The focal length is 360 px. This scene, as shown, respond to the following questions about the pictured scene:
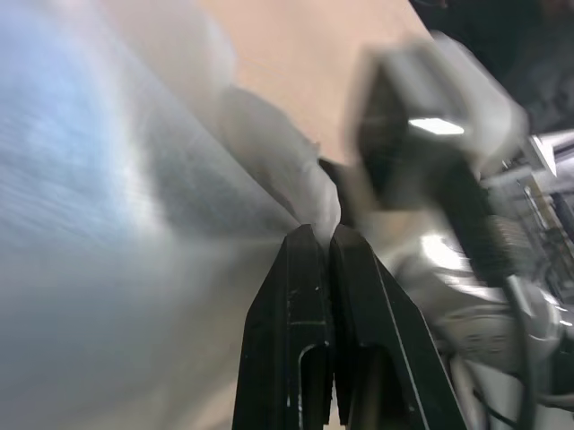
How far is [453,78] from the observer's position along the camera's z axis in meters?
0.10

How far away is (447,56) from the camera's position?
10.6 cm

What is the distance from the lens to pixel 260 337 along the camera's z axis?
0.06m

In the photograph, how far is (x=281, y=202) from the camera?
0.333 feet

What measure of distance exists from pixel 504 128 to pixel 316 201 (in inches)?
2.09

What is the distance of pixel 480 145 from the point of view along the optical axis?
0.303 feet

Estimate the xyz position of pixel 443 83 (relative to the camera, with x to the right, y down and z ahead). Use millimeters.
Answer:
(43, -36, 96)

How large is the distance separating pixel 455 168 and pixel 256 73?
16.4 cm

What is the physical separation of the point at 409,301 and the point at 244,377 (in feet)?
0.11

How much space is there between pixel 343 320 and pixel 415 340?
1.3cm

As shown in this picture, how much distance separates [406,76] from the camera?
99mm

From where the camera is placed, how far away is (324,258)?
0.08m

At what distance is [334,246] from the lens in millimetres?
80

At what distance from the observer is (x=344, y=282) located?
0.226ft

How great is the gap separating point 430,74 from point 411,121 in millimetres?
20

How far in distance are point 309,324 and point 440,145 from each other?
6.0cm

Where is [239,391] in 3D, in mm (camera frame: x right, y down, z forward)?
(-7, 28, 56)

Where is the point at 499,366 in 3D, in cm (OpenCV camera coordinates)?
(9.4, 6.7, 15.5)
